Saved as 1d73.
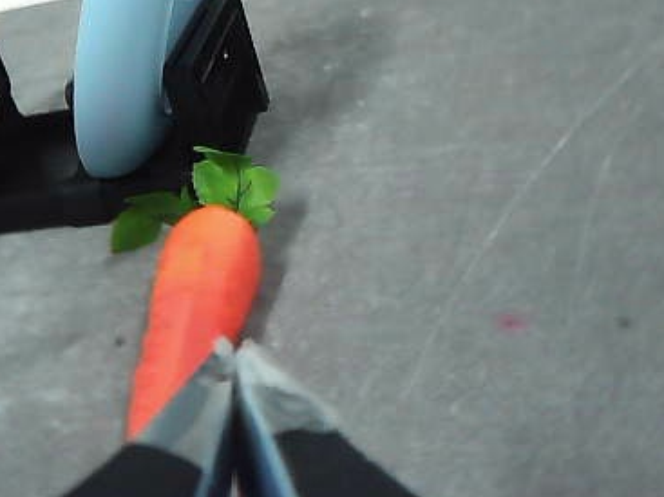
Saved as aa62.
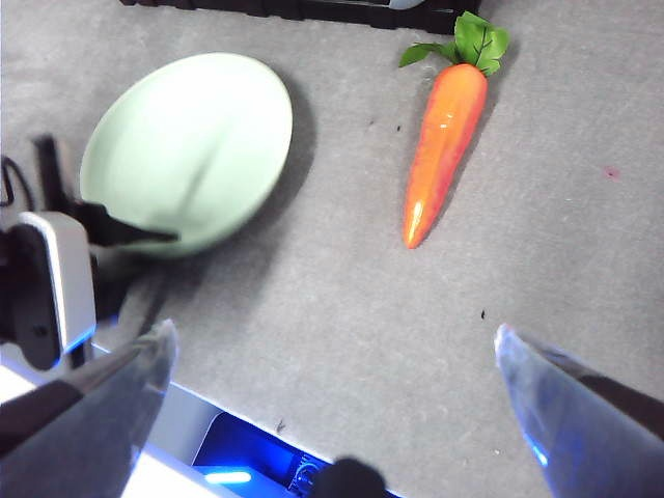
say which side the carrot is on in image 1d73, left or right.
left
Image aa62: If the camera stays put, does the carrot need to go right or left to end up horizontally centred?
left
